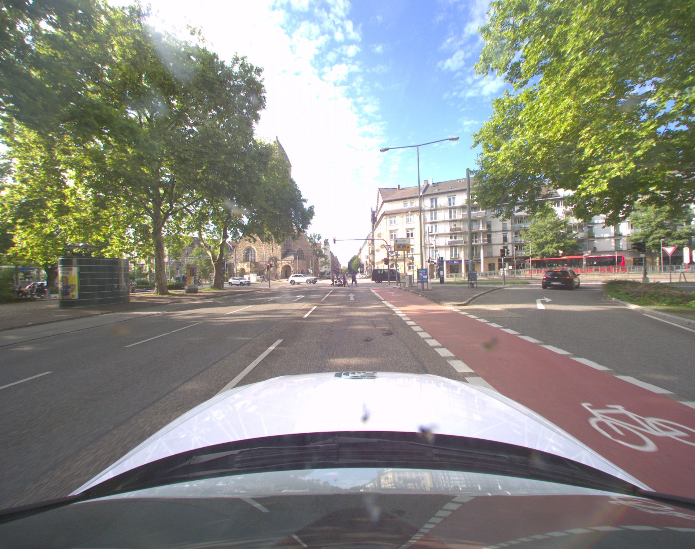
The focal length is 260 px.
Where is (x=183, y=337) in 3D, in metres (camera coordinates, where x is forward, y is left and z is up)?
(6.59, 4.28, -1.63)

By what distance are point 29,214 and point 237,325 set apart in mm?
18134

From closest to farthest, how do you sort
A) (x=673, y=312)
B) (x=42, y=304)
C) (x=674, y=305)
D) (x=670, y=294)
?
(x=673, y=312) → (x=674, y=305) → (x=670, y=294) → (x=42, y=304)

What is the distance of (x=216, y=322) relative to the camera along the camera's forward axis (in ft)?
28.6

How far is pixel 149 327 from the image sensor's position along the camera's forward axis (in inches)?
339

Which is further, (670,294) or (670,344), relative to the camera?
(670,294)

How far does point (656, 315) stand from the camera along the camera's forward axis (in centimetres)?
833

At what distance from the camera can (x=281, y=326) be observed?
745 centimetres

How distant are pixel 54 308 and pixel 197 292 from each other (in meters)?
11.2

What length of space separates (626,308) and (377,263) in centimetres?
6557

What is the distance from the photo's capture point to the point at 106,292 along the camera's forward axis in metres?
15.0

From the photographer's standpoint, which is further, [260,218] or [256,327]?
[260,218]

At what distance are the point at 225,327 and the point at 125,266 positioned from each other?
13.8 metres

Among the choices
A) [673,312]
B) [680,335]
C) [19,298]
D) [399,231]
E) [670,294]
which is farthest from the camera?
[399,231]

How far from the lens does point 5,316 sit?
11.6 meters

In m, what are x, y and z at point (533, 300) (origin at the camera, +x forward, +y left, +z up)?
(12.23, -8.51, -1.28)

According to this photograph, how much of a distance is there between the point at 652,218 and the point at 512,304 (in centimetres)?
5215

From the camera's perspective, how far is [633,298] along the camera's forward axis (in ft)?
36.5

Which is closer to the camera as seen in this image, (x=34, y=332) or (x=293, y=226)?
(x=34, y=332)

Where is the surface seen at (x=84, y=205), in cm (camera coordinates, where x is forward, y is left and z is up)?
(2244, 2310, 574)

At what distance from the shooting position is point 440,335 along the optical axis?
6.15 m

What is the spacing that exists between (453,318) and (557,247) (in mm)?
49871

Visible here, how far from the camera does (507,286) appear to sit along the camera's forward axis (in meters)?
20.8
